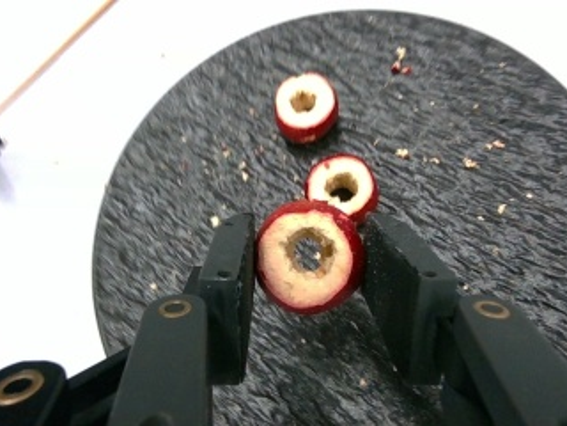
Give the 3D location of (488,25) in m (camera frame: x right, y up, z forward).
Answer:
(0.102, 0.093, 0.193)

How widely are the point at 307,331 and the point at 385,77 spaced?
0.390 feet

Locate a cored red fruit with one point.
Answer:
(310, 258)

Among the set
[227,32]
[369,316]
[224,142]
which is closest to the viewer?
[369,316]

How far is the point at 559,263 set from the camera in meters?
0.136

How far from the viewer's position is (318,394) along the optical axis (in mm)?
141

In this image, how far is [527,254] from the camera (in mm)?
141

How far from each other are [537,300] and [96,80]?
0.850 ft

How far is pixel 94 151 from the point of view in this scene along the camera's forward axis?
0.725ft

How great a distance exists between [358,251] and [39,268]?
0.598 ft

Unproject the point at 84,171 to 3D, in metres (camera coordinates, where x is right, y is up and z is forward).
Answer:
(-0.114, 0.024, 0.217)

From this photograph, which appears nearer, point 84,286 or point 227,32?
point 84,286

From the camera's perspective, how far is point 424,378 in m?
0.076

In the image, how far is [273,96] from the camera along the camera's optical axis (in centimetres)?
19.0

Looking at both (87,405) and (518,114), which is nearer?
(87,405)

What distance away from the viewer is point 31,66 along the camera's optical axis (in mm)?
259

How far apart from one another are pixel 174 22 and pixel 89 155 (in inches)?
3.97

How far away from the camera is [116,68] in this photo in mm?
241
